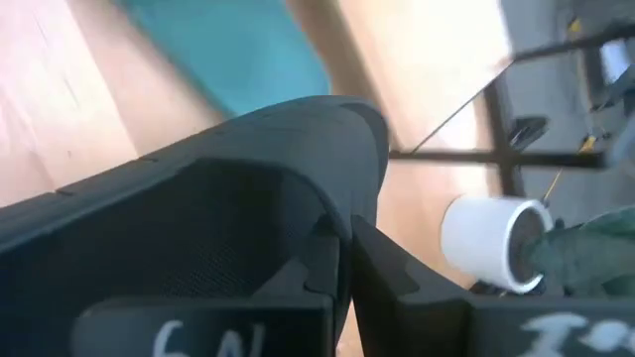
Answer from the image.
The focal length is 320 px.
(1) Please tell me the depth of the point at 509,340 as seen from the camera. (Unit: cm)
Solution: about 3.7 centimeters
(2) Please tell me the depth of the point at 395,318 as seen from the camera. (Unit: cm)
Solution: about 6.3 centimeters
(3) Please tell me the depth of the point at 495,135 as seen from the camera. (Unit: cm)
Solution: about 41.1 centimeters
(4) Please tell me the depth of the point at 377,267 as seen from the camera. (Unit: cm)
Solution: about 7.0 centimeters
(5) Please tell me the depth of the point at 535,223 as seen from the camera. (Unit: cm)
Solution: about 34.2 centimeters
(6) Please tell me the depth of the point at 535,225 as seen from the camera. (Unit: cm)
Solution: about 34.2 centimeters
